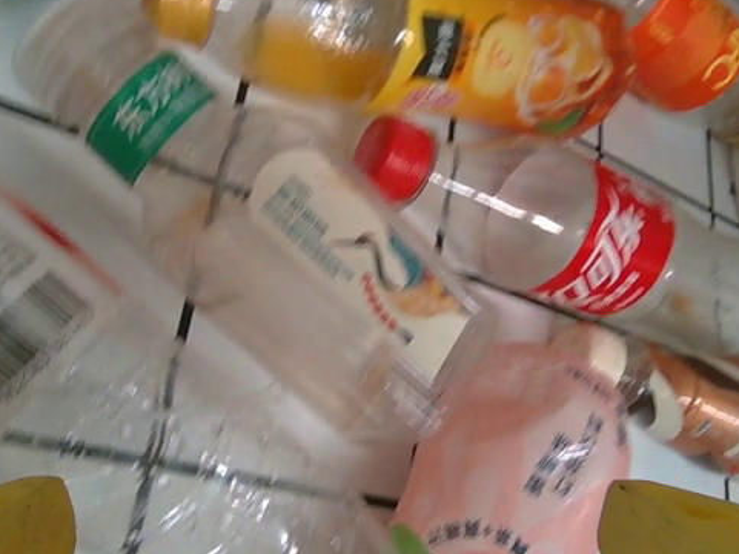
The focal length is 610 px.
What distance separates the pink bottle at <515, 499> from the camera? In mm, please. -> 186 mm
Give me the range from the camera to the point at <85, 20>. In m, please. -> 0.165 m
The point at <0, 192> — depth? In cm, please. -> 13.2 cm
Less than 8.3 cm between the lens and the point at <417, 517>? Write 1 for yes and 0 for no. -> 0
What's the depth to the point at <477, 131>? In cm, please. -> 29.3 cm
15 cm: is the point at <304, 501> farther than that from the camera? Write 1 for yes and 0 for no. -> 1
